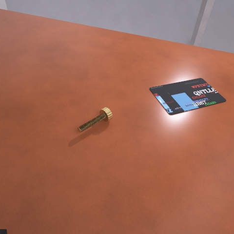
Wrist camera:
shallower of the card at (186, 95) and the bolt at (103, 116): bolt
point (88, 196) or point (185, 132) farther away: point (185, 132)
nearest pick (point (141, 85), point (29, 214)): point (29, 214)
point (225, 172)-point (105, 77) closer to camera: point (225, 172)
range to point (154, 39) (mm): 396
